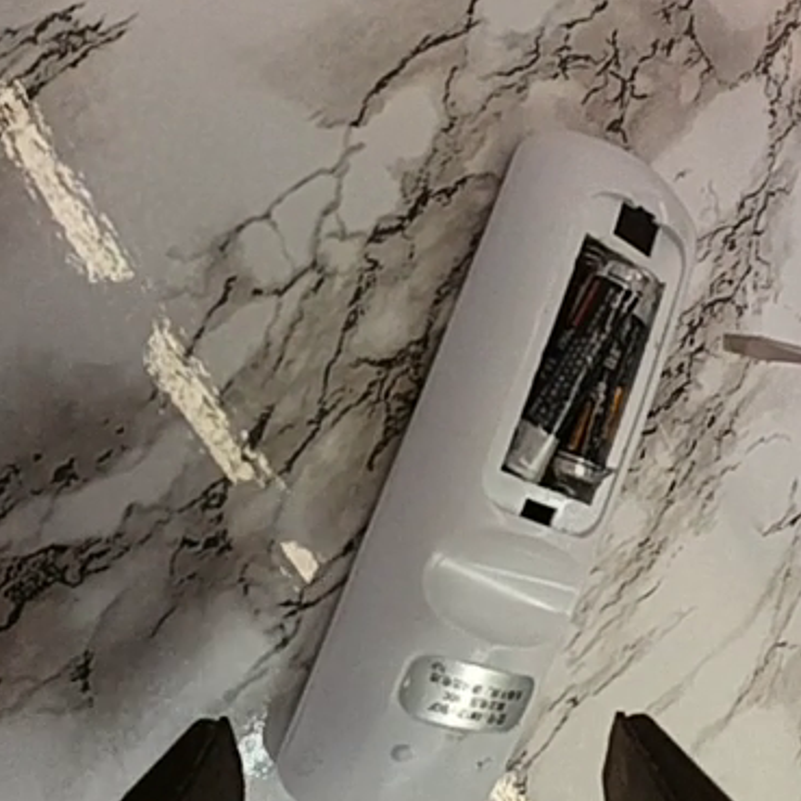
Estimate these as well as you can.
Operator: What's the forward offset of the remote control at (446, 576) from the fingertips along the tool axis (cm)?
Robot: 3.0 cm
